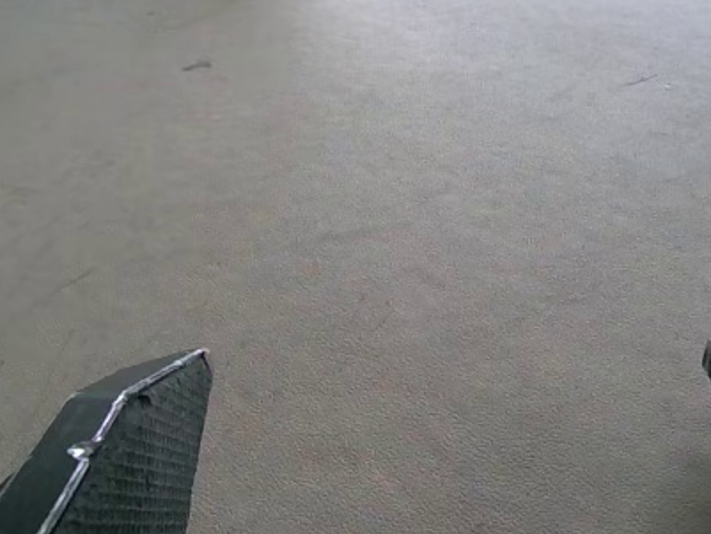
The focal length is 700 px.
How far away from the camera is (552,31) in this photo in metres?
0.207

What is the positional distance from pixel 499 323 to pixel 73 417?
0.075 metres

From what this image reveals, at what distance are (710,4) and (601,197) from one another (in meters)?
0.106

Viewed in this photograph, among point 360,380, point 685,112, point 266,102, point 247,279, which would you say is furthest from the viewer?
point 266,102

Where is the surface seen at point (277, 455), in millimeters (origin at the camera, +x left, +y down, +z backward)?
(12, 30, -110)

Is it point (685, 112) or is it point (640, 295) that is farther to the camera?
point (685, 112)

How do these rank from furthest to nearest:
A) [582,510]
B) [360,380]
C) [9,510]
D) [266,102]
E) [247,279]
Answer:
[266,102]
[247,279]
[360,380]
[582,510]
[9,510]

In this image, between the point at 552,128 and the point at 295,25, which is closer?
the point at 552,128

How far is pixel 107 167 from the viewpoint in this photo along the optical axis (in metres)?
0.180

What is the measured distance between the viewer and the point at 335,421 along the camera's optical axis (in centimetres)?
11.4

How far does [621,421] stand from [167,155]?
0.420ft

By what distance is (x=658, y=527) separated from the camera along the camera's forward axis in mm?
92

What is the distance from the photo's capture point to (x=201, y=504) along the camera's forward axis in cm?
10.6

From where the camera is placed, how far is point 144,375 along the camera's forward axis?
0.086 metres

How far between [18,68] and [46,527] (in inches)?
8.27

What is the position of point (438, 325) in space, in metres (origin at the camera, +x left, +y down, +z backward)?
(-0.015, 0.011, -0.126)

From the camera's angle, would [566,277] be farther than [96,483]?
Yes

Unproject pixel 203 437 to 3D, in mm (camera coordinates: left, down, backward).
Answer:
(25, 28, -115)

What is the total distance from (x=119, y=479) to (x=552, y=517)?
5.9cm

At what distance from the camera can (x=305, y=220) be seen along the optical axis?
154mm

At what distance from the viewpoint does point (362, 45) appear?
0.703 ft

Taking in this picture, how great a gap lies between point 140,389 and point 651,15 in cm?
19.2

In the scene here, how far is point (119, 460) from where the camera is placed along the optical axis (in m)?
0.073
